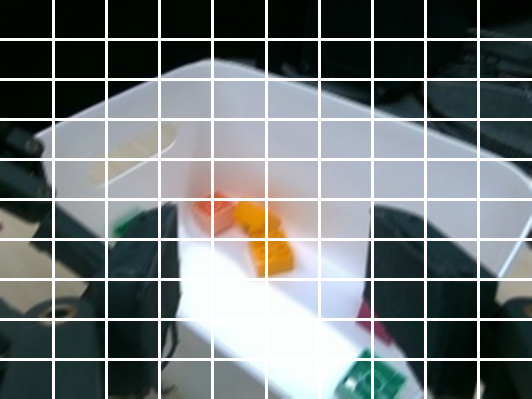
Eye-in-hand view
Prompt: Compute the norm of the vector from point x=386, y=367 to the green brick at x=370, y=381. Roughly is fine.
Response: 15 millimetres.

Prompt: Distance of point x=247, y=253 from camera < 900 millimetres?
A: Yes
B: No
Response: A

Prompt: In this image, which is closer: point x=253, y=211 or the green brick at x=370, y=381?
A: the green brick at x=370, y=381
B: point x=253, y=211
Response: A

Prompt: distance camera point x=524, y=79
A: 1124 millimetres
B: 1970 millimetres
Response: B

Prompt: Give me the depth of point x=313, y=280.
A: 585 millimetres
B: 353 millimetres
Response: B

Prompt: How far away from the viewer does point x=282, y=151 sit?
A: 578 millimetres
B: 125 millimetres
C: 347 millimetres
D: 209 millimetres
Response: C

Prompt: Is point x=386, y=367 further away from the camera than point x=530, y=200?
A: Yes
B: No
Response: A

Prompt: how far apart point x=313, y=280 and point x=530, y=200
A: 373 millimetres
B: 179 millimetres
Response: B

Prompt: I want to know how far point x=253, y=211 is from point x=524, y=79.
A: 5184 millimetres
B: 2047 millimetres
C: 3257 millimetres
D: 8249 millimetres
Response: B

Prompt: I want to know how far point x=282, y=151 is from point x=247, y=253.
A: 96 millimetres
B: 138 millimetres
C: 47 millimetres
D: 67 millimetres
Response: A

